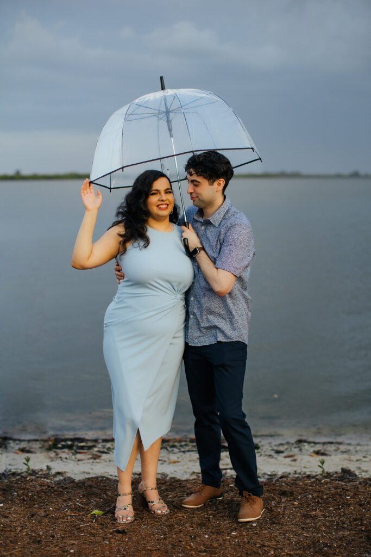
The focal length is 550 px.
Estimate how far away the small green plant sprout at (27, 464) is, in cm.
440.6
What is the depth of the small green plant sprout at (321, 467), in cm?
432.4
